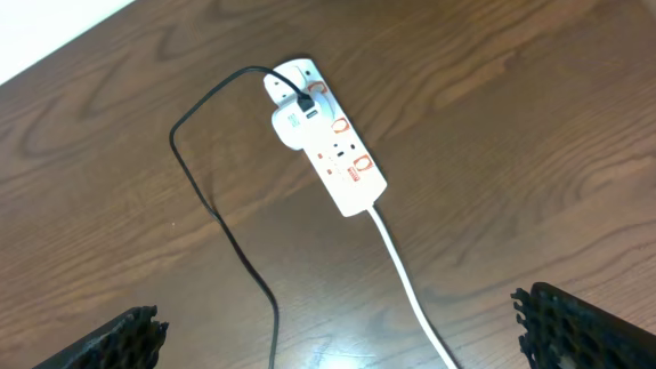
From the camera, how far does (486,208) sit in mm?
447

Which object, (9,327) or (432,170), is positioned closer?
(432,170)

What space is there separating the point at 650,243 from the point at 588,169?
0.108 meters

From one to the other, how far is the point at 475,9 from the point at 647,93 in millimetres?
225

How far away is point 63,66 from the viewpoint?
1.711 ft

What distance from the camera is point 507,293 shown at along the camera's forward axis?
437 millimetres

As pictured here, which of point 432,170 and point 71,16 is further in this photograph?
point 71,16

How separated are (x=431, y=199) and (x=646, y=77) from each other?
0.954 feet

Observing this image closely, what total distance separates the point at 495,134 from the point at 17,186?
648mm

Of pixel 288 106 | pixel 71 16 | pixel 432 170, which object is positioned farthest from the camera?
pixel 71 16

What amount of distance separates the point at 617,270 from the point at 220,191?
0.488 metres

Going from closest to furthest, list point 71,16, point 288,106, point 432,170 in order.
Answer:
1. point 288,106
2. point 432,170
3. point 71,16

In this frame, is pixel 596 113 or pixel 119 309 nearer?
pixel 596 113

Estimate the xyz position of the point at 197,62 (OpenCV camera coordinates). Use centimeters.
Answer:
(-17.6, -16.5, 50.1)

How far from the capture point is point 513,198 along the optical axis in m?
0.444

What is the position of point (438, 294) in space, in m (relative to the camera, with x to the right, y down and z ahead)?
(0.133, 0.132, 0.445)

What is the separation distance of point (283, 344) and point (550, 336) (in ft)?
1.412

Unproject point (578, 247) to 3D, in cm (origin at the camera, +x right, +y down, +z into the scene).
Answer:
(29.5, 7.4, 43.3)

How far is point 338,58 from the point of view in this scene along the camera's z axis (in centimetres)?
48.2

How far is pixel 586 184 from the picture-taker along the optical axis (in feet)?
1.435

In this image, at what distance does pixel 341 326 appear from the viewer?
0.453 metres

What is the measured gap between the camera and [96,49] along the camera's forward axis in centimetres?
51.8

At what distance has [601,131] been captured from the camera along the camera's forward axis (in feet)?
1.445
